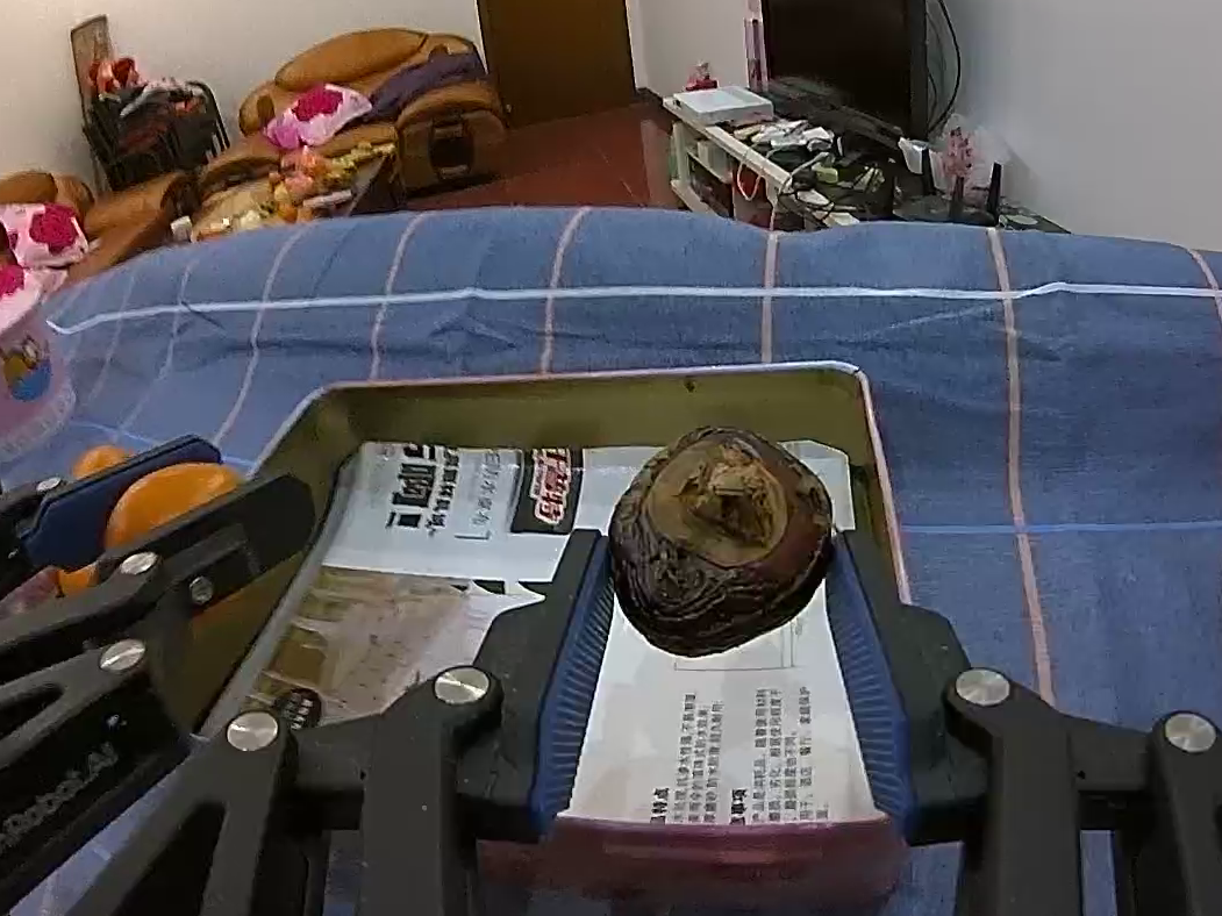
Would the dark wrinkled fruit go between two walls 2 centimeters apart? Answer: No.
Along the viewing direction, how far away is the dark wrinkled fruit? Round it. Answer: About 11 centimeters.
